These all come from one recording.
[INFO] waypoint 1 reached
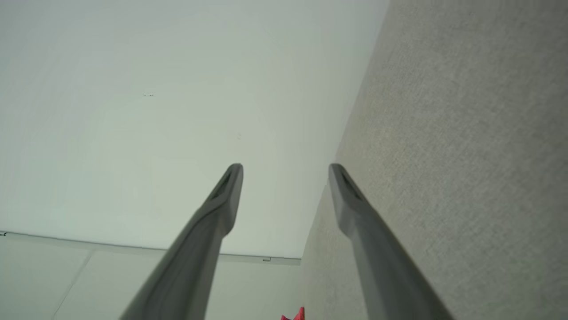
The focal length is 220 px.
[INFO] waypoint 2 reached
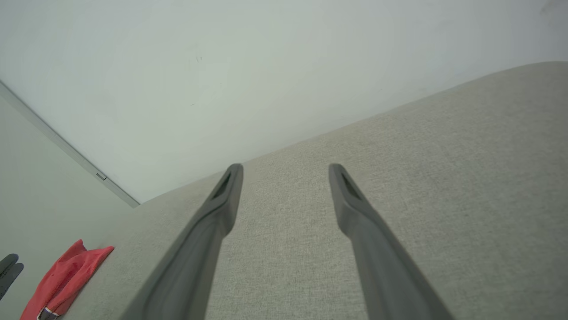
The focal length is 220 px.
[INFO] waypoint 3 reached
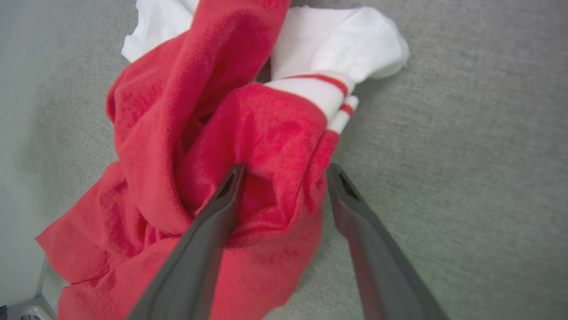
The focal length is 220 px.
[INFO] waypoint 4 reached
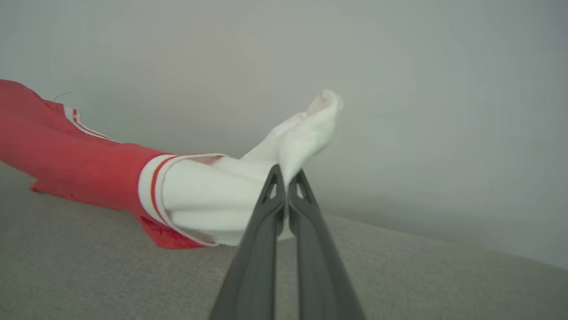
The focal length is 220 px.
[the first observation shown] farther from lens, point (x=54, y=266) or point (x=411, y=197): point (x=54, y=266)
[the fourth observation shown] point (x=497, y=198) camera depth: 331mm
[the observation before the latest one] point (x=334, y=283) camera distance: 113mm
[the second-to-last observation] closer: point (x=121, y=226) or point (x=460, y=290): point (x=460, y=290)
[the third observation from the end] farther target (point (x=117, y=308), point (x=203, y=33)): point (x=203, y=33)
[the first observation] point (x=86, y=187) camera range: 808mm
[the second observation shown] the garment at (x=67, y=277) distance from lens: 424mm
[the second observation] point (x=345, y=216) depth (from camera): 82mm
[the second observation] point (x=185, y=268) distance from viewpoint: 61mm
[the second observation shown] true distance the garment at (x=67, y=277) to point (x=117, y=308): 228mm
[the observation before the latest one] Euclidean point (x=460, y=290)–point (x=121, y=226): 211mm
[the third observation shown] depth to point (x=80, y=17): 220mm
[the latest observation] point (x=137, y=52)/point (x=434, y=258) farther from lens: point (x=137, y=52)
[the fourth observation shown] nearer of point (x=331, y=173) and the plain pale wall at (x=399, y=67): the plain pale wall at (x=399, y=67)
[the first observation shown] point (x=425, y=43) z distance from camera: 207mm
